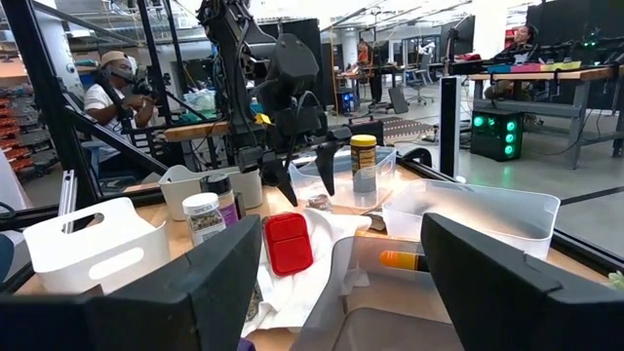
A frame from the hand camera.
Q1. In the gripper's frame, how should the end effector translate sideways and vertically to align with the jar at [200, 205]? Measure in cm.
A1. The gripper should go 15.1 centimetres left and 11.8 centimetres down.

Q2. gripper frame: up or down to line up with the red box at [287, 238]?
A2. Move the gripper down.

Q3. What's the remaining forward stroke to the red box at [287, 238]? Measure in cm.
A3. Roughly 21.5 centimetres ahead of the tips.

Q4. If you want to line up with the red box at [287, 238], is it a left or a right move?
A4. Looks like left.

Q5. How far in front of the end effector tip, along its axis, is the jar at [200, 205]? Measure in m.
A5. Approximately 0.261 metres.

